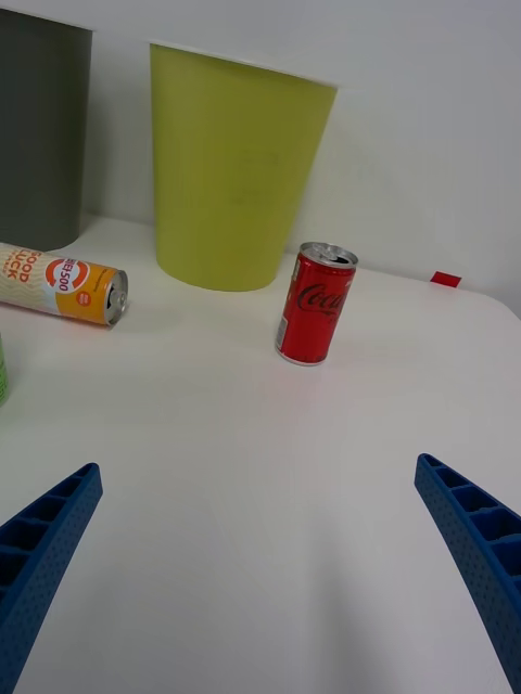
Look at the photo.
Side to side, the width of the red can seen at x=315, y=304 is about 0.048 meters.
